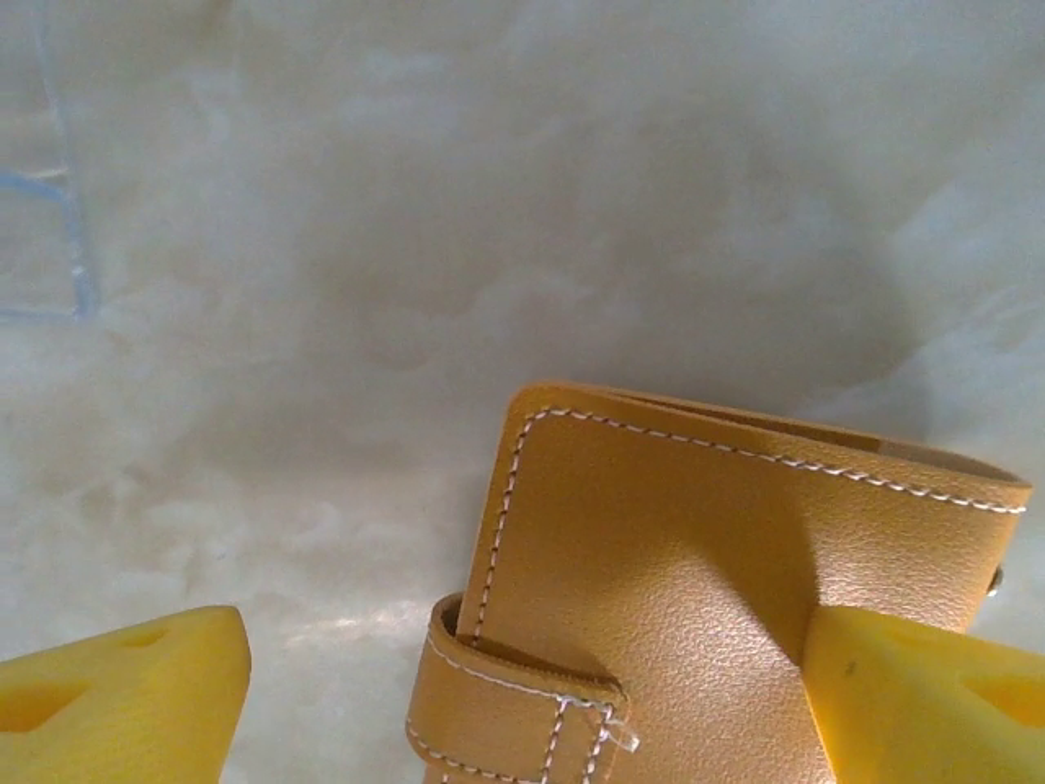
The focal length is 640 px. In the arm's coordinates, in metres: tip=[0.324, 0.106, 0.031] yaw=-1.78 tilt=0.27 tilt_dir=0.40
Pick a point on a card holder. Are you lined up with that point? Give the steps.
Card holder: pixel (686, 556)
Spot straight below the gripper: (529, 632)
Gap right in the picture: about 0.023 m
Gap up in the picture: about 0.013 m
Picture right, in the arm's axes = (cos(yaw), sin(yaw)) = (cos(-1.78), sin(-1.78)) = (-0.208, -0.978)
Picture up, in the arm's axes = (-sin(yaw), cos(yaw)) = (0.978, -0.208)
Move = gap right * picture right + gap up * picture up = 0.023 * (-0.208, -0.978) + 0.013 * (0.978, -0.208) = (0.008, -0.025) m
New position = tip + move = (0.324, 0.106) + (0.008, -0.025) = (0.332, 0.081) m
Distance to move = sqrt(0.008^2 + (-0.025)^2) = 0.026 m
Lined up (within 0.02 m)? 0.026 >= 0.02, so no
